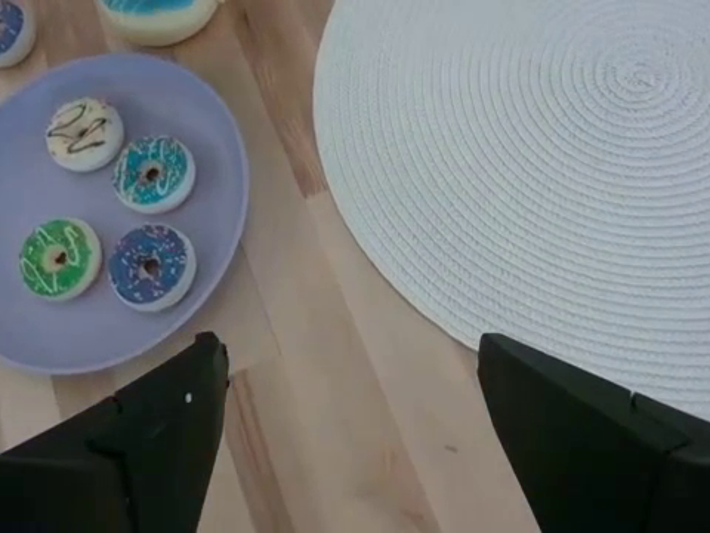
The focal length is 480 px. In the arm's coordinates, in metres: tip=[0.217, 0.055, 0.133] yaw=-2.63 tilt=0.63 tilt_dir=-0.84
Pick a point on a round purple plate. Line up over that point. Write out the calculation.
Round purple plate: at (9, 191)
Spot straight below the gripper: (375, 373)
Error right in the picture ≈ -0.227 m
Error up in the picture ≈ 0.113 m
Picture right, in the arm's axes = (cos(yaw), sin(yaw)) = (cos(-2.63), sin(-2.63)) = (-0.872, -0.490)
Picture up, in the arm's axes = (-sin(yaw), cos(yaw)) = (0.490, -0.872)
Move = error right * picture right + error up * picture up = -0.227 * (-0.872, -0.490) + 0.113 * (0.490, -0.872) = (0.253, 0.013) m
Target = tip + move = (0.217, 0.055) + (0.253, 0.013) = (0.470, 0.068) m
Distance to move = sqrt(0.253^2 + 0.013^2) = 0.253 m
Lined up to begin with (within 0.02 m)? 0.253 >= 0.02, so no
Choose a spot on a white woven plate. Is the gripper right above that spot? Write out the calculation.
White woven plate: at (549, 132)
Spot straight below the gripper: (375, 373)
Error right in the picture ≈ 0.101 m
Error up in the picture ≈ 0.131 m
Picture right, in the arm's axes = (cos(yaw), sin(yaw)) = (cos(-2.63), sin(-2.63)) = (-0.872, -0.490)
Picture up, in the arm's axes = (-sin(yaw), cos(yaw)) = (0.490, -0.872)
Move = error right * picture right + error up * picture up = 0.101 * (-0.872, -0.490) + 0.131 * (0.490, -0.872) = (-0.024, -0.164) m
Target = tip + move = (0.217, 0.055) + (-0.024, -0.164) = (0.193, -0.109) m
Distance to move = sqrt((-0.024)^2 + (-0.164)^2) = 0.166 m
Lined up (within 0.02 m)? 0.166 >= 0.02, so no
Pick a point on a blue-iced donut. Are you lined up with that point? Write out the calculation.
Blue-iced donut: at (151, 267)
Spot straight below the gripper: (375, 373)
Error right in the picture ≈ -0.120 m
Error up in the picture ≈ 0.057 m
Picture right, in the arm's axes = (cos(yaw), sin(yaw)) = (cos(-2.63), sin(-2.63)) = (-0.872, -0.490)
Picture up, in the arm's axes = (-sin(yaw), cos(yaw)) = (0.490, -0.872)
Move = error right * picture right + error up * picture up = -0.120 * (-0.872, -0.490) + 0.057 * (0.490, -0.872) = (0.133, 0.009) m
Target = tip + move = (0.217, 0.055) + (0.133, 0.009) = (0.350, 0.064) m
Distance to move = sqrt(0.133^2 + 0.009^2) = 0.133 m
Lined up (within 0.02 m)? 0.133 >= 0.02, so no
